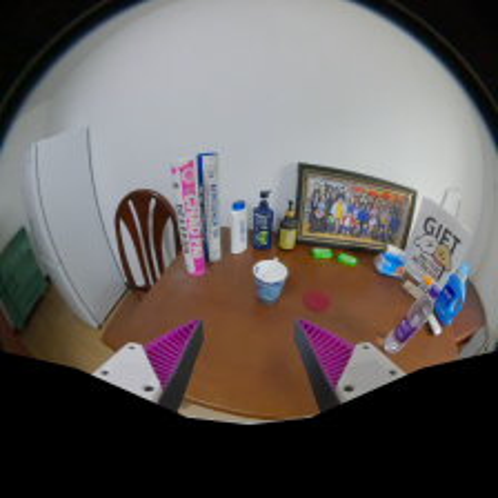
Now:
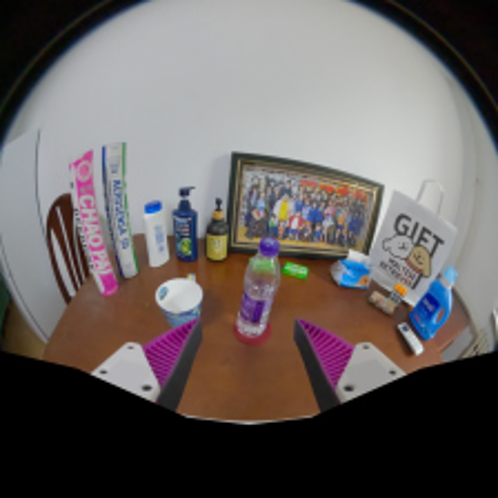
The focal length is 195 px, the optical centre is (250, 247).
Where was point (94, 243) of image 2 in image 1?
[193, 232]
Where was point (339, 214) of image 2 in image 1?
[381, 215]
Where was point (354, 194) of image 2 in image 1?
[393, 198]
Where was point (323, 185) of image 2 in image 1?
[369, 191]
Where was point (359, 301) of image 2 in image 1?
[394, 287]
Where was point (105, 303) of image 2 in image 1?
[194, 281]
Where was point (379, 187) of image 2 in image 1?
[413, 193]
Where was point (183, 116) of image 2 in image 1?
[254, 129]
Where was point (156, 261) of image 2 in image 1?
[237, 248]
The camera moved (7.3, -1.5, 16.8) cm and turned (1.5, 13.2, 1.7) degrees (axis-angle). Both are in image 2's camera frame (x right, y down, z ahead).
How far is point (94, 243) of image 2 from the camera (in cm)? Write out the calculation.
In image 1: (193, 232)
Lens distortion: too large to triangulate
Depth by eye ≈ 35.0 cm
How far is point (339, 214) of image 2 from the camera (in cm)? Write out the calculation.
In image 1: (381, 215)
Lens distortion: too large to triangulate
Depth by eye ≈ 67.5 cm
